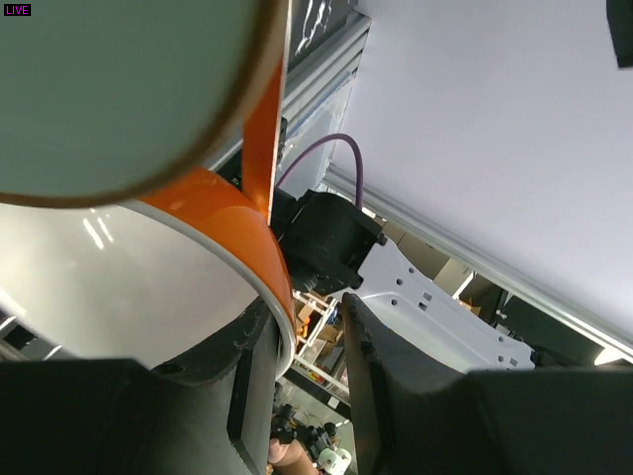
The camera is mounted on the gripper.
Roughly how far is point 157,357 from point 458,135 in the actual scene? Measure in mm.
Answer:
I'd say 529 millimeters.
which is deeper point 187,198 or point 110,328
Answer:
Probably point 110,328.
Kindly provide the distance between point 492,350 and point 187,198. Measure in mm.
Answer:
Close to 332 millimeters.
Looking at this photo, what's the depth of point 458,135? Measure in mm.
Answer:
It's roughly 569 millimeters from the lens.
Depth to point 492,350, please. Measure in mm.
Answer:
Depth: 349 millimeters.
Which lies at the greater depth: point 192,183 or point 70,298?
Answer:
I think point 70,298.
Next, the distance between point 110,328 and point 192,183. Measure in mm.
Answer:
About 96 millimeters, straight-line.
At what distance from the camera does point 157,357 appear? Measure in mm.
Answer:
Looks like 172 millimeters.
